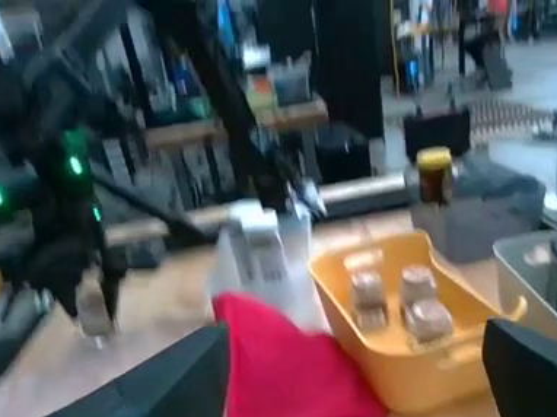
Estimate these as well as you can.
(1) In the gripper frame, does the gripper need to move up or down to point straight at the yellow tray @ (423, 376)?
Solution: down
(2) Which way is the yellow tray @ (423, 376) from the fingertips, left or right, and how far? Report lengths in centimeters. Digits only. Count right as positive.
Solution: 7.9
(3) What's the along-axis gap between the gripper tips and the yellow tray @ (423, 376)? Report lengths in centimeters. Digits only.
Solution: 22.4
